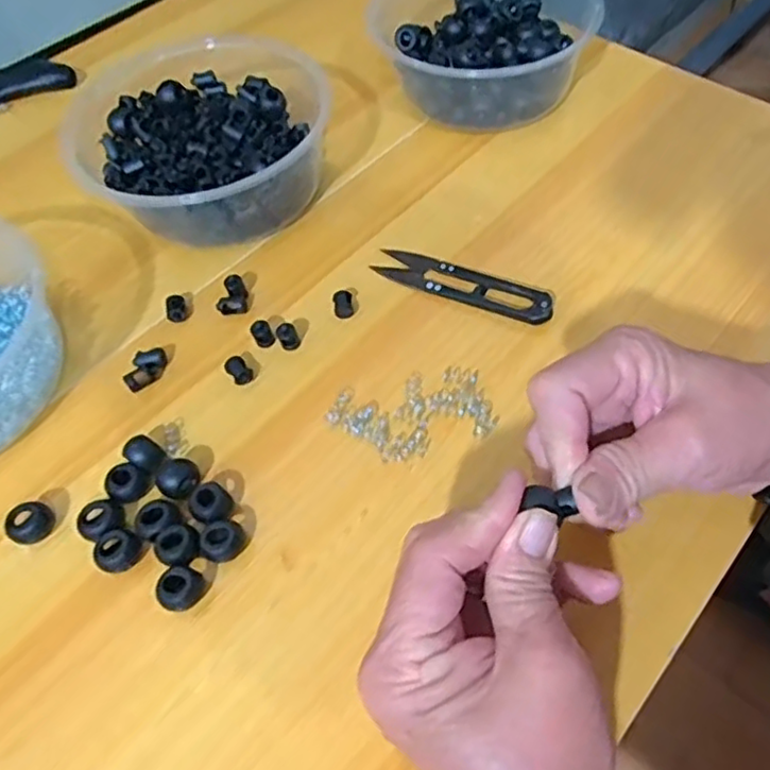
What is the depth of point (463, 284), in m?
0.346
